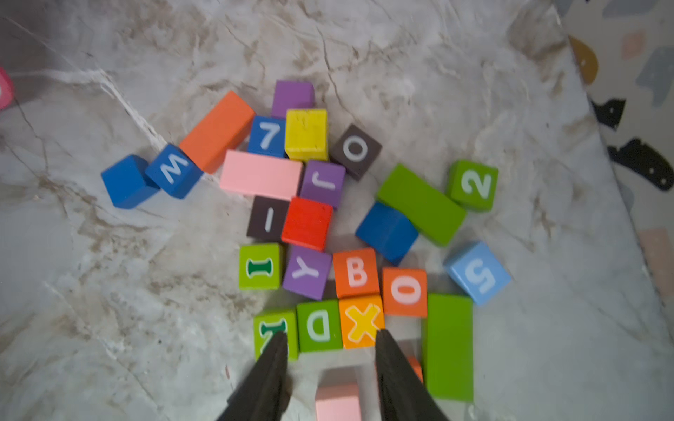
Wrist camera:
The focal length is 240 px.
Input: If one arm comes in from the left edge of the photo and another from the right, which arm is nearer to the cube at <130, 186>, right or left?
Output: left
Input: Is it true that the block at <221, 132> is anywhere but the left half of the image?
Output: no
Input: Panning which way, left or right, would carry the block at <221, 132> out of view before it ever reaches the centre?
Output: right
